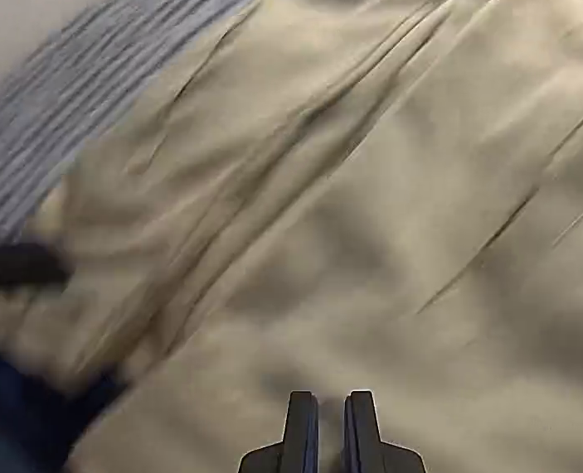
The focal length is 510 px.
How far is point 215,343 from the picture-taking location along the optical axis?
0.522 ft

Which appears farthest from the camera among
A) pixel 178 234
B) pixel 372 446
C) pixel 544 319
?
pixel 178 234

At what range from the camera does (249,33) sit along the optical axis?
0.29 meters

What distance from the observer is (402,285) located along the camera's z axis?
16.1 centimetres

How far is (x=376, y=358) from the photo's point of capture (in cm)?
14.7

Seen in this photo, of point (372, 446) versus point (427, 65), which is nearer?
point (372, 446)

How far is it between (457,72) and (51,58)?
1.281 feet

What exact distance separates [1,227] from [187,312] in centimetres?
17.0

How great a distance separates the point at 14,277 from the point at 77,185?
65mm

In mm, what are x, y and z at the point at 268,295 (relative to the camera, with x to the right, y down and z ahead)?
(-8, 19, 168)

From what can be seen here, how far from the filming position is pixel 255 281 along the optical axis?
171 millimetres

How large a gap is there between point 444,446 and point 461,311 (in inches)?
1.79

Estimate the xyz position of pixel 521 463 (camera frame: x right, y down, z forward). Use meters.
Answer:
(0.061, 0.061, 0.117)

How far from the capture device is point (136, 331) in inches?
6.85

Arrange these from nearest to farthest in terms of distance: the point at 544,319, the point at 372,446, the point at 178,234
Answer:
the point at 372,446, the point at 544,319, the point at 178,234

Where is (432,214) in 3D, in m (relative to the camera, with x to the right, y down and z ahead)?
(0.050, -0.008, 0.176)

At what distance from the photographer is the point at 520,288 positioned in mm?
152

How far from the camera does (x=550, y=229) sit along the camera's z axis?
16.2cm

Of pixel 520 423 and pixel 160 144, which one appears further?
pixel 160 144

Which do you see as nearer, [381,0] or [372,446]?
[372,446]

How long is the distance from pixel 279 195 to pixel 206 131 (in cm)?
6.3

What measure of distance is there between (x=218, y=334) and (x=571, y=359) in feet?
0.36

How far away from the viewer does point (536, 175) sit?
17.8 centimetres
